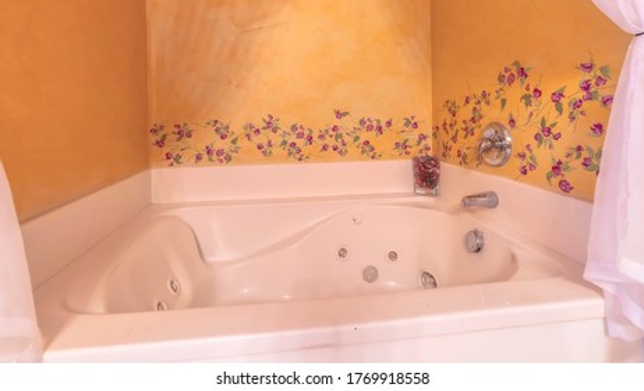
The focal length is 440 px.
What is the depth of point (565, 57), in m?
1.256
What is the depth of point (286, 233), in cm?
188.9
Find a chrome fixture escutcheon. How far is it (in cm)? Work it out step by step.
Location: (495, 145)
Endpoints: (491, 165), (498, 123)
Span in the image = sqrt((498 - 491)**2 + (165 - 123)**2) = 43 px
Physical span ~ 14.8 cm
Distance from the camera = focal length * physical span / span in the image = 440 * 14.8 / 43 = 151.4 cm
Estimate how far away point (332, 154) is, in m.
2.037
